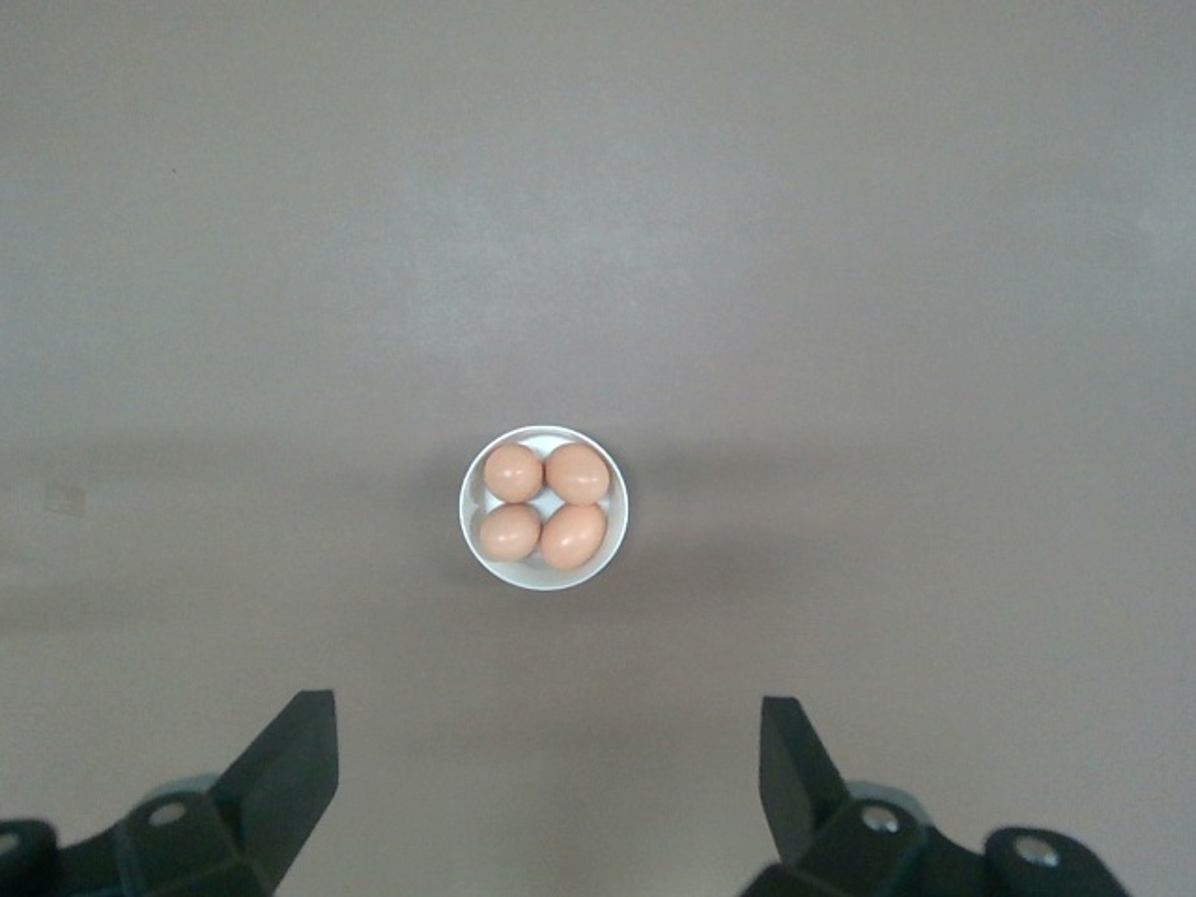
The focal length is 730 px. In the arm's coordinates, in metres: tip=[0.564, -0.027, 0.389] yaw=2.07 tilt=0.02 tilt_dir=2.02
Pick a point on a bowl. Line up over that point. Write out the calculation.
Bowl: at (469, 514)
Where the gripper would land: (574, 479)
Gap right in the picture ~ -0.075 m
Gap up in the picture ~ -0.027 m
Picture right, in the arm's axes = (cos(yaw), sin(yaw)) = (cos(2.07), sin(2.07)) = (-0.479, 0.878)
Picture up, in the arm's axes = (-sin(yaw), cos(yaw)) = (-0.878, -0.479)
Move = gap right * picture right + gap up * picture up = -0.075 * (-0.479, 0.878) + (-0.027) * (-0.878, -0.479) = (0.060, -0.053) m
Goal = tip + move = (0.564, -0.027) + (0.060, -0.053) = (0.624, -0.080) m
Length of the move = sqrt(0.060**2 + (-0.053)**2) = 0.080 m
Lined up already (within 0.02 m)? 0.080 >= 0.02, so no
